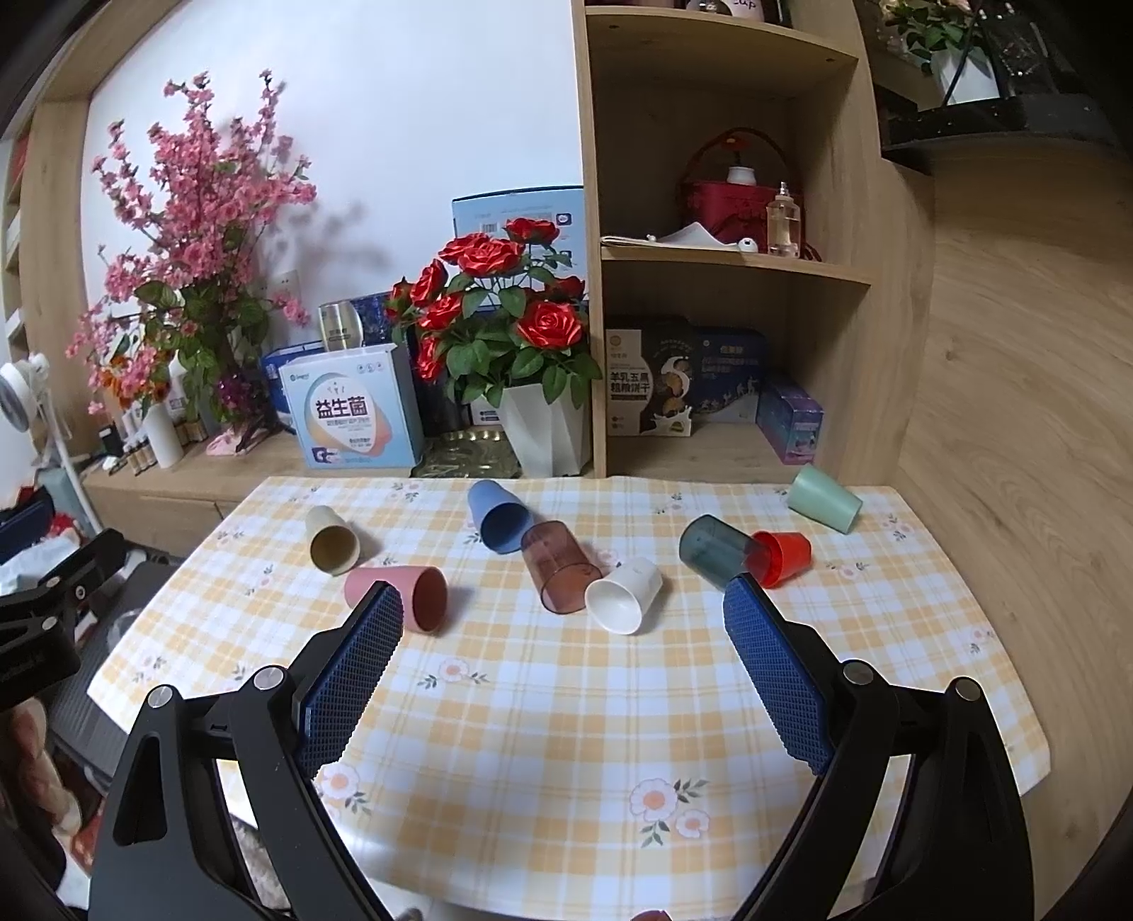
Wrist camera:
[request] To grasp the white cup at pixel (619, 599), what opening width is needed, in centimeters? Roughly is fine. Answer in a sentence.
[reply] The width of the white cup at pixel (619, 599) is 8 cm.
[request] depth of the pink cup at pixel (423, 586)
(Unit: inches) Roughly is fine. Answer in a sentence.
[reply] The distance from the camera to the pink cup at pixel (423, 586) is 18 in.
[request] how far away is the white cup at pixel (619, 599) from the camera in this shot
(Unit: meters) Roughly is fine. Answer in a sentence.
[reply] The white cup at pixel (619, 599) sits 0.44 m from the camera.
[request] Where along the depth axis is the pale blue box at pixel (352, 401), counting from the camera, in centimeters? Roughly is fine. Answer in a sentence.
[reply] In this image, the depth of the pale blue box at pixel (352, 401) is roughly 77 cm.
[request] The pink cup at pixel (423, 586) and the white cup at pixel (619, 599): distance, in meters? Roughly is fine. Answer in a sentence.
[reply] The 3D distance between the pink cup at pixel (423, 586) and the white cup at pixel (619, 599) comes to 0.21 m.
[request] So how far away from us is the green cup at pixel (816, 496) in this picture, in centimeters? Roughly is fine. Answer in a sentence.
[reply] From the lens, the green cup at pixel (816, 496) is about 55 cm away.
